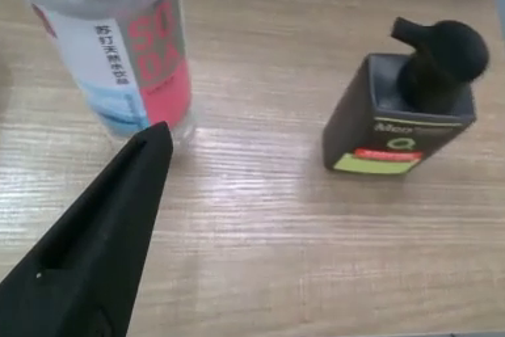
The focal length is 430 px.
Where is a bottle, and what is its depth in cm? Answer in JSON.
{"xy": [405, 105], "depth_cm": 21.0}
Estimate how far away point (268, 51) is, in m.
0.335
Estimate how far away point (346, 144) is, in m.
0.259
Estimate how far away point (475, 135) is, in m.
0.346
